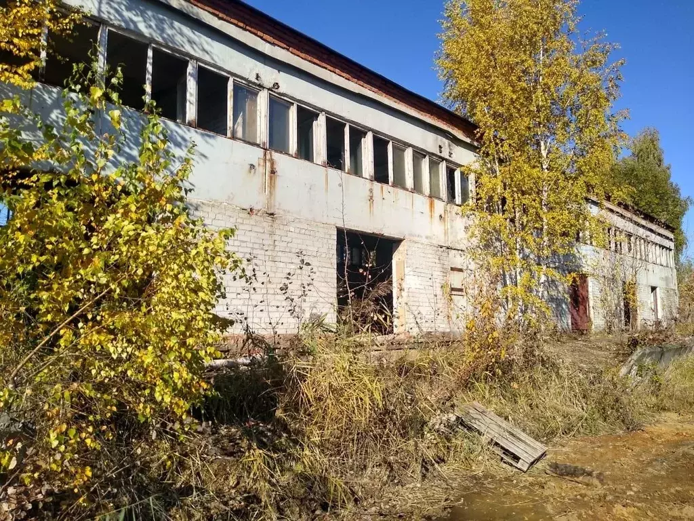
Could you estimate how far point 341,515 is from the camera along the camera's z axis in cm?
444

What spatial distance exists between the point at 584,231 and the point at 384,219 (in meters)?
6.39

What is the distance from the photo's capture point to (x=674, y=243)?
92.6ft

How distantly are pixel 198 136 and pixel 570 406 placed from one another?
6.81 meters

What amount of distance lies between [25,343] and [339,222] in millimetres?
7428

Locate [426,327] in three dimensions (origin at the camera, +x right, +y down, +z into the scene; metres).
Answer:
(1.78, 1.51, 11.81)

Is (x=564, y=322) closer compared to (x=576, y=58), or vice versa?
(x=576, y=58)

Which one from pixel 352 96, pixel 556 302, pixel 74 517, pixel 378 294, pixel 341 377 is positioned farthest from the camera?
pixel 556 302

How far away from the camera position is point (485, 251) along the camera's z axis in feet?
45.2

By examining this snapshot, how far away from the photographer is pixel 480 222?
13422 mm

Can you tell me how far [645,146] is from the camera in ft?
112

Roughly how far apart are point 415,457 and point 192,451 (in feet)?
7.62

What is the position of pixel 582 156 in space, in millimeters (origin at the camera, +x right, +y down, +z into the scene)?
(6219, -2747, 13930)

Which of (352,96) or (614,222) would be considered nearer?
(352,96)

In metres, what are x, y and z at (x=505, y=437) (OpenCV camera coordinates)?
(1.78, 1.99, 5.94)

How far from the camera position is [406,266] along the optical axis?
1179 centimetres

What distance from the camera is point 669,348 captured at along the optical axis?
35.2ft

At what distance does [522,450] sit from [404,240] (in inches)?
260

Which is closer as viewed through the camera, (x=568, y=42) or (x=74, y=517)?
(x=74, y=517)

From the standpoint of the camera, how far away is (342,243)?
10953 mm

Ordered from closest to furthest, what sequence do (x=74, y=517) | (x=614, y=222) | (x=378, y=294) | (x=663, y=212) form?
(x=74, y=517)
(x=378, y=294)
(x=614, y=222)
(x=663, y=212)

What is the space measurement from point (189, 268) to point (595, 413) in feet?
21.0

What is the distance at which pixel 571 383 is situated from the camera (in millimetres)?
7633
